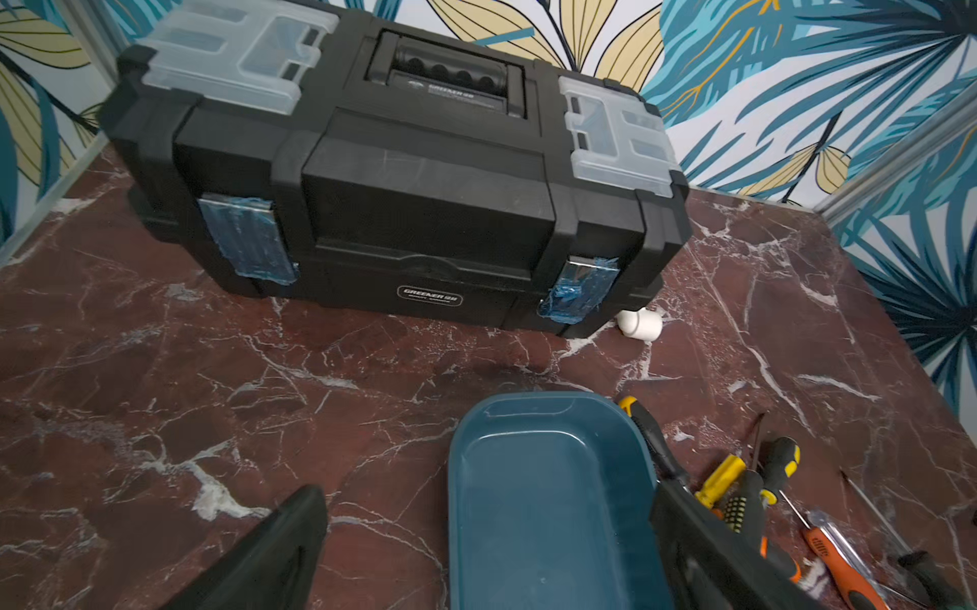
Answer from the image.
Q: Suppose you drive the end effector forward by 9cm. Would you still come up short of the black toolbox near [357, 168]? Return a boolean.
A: true
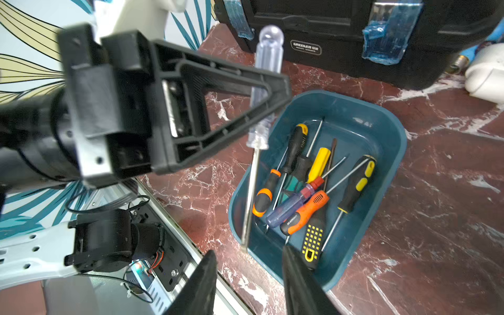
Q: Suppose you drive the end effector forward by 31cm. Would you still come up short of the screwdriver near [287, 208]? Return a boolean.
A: false
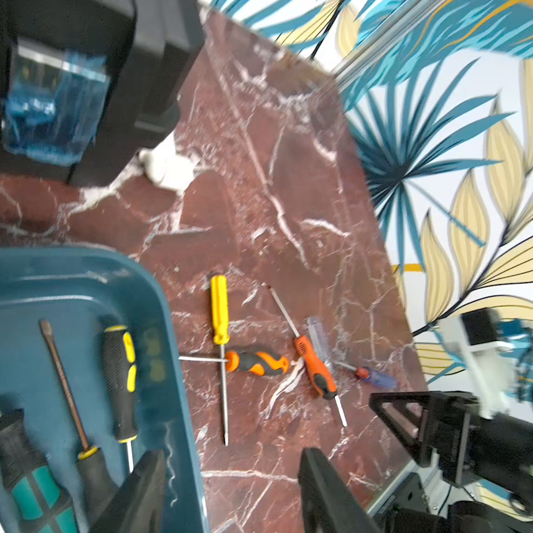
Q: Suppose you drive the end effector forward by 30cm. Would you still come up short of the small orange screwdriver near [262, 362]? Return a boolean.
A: false
